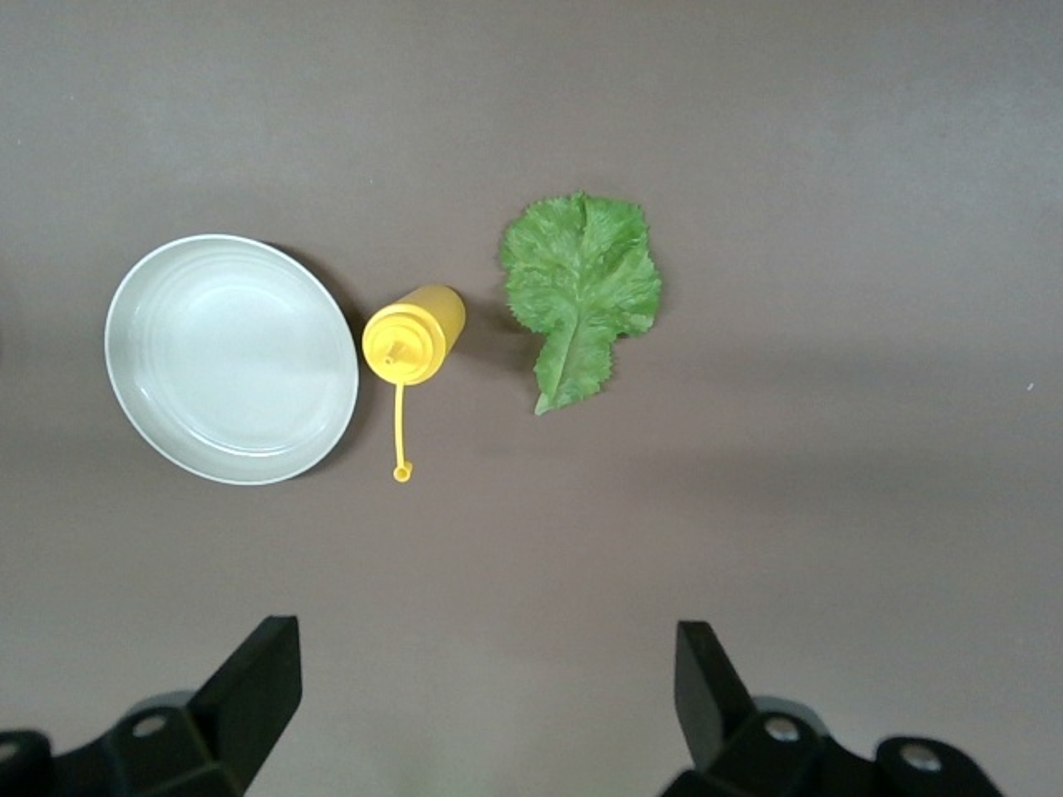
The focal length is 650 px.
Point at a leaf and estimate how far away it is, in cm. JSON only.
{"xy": [585, 281], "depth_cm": 47.9}
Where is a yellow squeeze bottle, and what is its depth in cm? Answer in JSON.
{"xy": [407, 341], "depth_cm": 35.6}
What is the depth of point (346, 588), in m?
0.575
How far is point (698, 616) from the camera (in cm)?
56.9
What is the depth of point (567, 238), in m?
0.473
